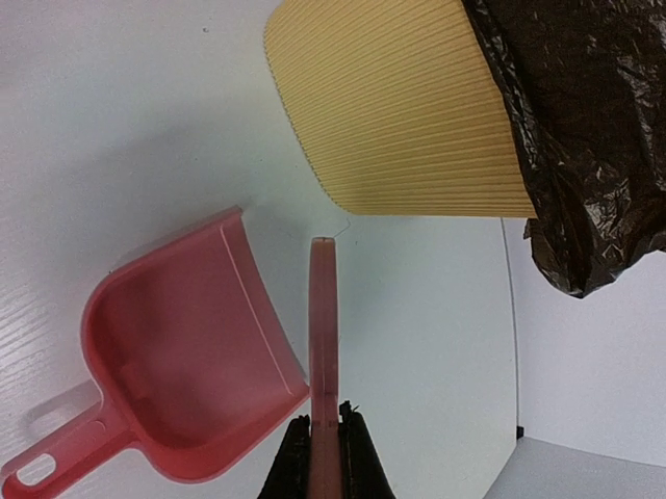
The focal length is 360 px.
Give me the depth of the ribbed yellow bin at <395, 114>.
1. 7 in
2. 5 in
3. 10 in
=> 1
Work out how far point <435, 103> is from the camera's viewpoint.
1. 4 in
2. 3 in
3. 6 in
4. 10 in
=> 3
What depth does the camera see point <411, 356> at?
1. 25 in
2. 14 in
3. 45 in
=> 2
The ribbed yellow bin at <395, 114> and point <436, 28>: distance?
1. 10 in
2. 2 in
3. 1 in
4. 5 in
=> 2
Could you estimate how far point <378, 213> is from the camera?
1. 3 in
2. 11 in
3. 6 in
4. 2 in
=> 2
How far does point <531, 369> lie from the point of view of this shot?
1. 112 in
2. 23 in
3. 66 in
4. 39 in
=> 2
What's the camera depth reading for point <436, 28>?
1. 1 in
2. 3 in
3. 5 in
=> 3
